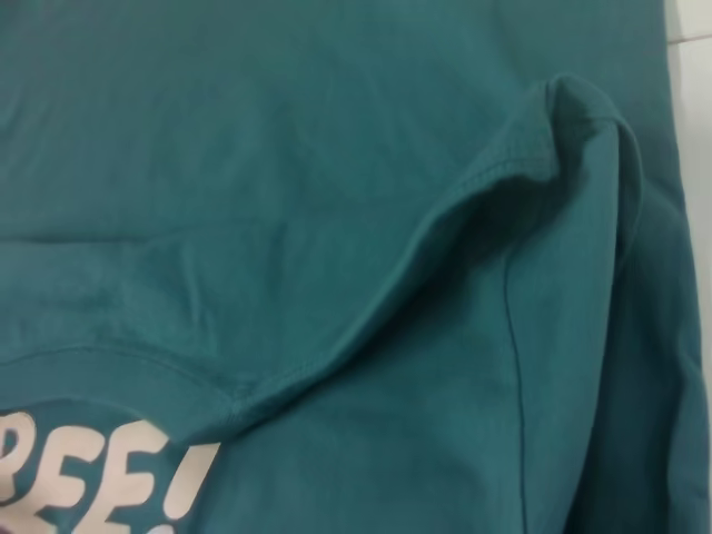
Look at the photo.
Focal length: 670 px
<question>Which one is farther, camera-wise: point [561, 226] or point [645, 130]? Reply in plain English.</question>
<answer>The farther one is point [645, 130].</answer>
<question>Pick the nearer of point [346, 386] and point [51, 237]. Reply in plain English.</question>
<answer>Point [346, 386], it seems.</answer>
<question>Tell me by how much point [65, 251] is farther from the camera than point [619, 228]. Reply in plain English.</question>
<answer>128mm behind.</answer>
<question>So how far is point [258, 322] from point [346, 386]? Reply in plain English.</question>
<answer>Just about 55mm.</answer>
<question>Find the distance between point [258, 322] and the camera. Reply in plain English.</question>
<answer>I'd estimate 285mm.</answer>
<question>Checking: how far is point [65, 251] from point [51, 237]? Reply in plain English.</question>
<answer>I'd say 18mm.</answer>
